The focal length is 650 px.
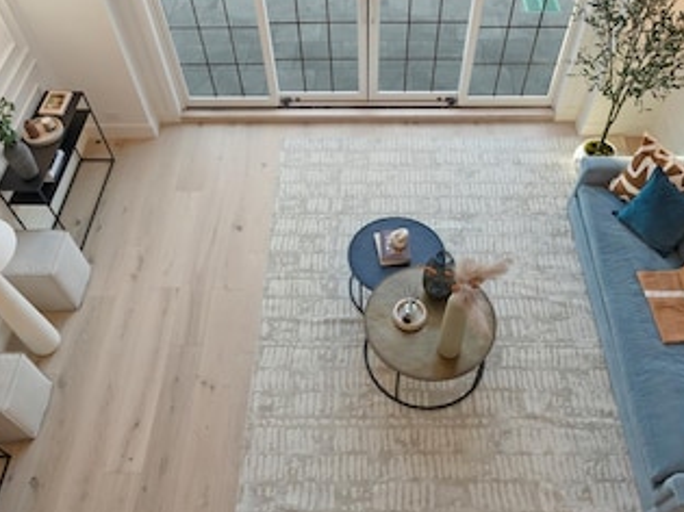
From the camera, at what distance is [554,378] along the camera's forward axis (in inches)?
147

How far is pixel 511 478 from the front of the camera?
3.39m

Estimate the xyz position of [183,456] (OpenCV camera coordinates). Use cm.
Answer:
(-85, 109, 355)

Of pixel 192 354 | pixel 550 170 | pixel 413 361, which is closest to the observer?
pixel 413 361

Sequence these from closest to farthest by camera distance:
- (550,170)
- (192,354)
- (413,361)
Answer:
(413,361), (192,354), (550,170)

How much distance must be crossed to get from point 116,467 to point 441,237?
243cm

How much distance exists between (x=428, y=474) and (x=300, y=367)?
96cm

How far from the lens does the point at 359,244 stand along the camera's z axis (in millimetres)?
3923

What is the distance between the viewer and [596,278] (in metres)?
3.92

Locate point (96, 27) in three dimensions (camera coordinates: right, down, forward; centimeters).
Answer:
(-161, -151, 437)

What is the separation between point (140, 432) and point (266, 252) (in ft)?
4.55

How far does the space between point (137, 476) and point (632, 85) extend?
3.74 meters

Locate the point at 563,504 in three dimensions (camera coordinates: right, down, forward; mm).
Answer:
(1145, 1281, 3295)

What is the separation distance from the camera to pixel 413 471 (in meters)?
3.44

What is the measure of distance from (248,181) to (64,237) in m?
1.34

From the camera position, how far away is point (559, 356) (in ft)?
12.5

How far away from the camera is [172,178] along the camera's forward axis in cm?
486

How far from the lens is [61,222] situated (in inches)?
181

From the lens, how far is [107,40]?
4446 mm

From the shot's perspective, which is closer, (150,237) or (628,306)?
(628,306)

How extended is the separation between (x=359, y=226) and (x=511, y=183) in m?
1.18

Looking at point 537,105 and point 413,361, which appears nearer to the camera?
point 413,361

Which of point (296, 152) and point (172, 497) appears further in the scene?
point (296, 152)
